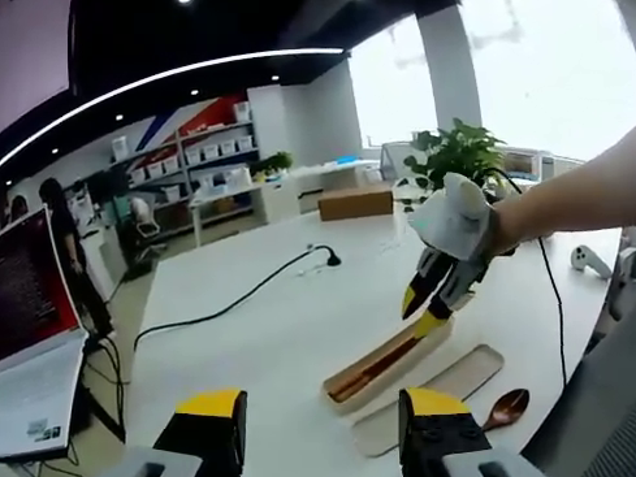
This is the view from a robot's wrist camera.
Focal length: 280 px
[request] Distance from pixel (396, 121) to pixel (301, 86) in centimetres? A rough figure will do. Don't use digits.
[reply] three hundred twenty-three centimetres
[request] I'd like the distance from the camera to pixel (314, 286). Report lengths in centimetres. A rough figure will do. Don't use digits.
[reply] sixty-three centimetres
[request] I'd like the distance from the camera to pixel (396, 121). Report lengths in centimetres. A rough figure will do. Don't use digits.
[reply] three hundred ninety centimetres
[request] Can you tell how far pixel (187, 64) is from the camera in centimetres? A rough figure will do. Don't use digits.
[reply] three hundred sixty-six centimetres
